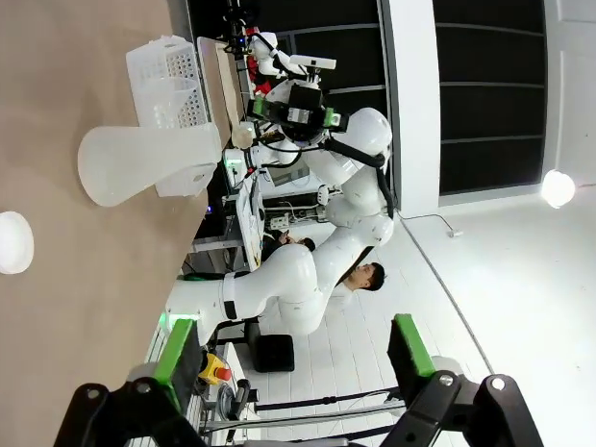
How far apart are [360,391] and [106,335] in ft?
8.88

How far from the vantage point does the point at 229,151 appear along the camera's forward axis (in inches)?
74.89

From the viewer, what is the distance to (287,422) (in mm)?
872

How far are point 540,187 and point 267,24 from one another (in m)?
5.21

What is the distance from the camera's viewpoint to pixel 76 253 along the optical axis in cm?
33.0

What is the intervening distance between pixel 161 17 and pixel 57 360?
0.73 meters

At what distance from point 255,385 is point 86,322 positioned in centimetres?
281.0

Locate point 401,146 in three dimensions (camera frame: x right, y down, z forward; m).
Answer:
(1.423, -1.061, 4.578)

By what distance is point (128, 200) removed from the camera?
478 millimetres

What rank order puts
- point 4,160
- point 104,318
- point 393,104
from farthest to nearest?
1. point 393,104
2. point 104,318
3. point 4,160

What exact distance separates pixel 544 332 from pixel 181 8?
18.084ft

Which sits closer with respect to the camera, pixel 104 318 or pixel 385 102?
pixel 104 318

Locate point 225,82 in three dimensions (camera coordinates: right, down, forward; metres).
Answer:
(-0.462, -0.902, 2.065)

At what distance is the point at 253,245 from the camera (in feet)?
7.26

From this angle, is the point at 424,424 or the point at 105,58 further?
the point at 105,58

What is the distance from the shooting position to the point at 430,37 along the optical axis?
387.5 centimetres

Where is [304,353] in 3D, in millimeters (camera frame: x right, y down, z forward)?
(59, 1207, 3089)

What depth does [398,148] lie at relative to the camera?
4661 mm

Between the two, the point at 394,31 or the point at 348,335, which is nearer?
the point at 348,335

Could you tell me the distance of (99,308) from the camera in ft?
1.18

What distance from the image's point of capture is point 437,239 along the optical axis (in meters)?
4.43

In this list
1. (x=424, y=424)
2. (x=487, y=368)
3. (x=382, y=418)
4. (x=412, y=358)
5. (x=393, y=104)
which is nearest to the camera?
(x=424, y=424)

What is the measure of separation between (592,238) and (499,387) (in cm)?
566.9
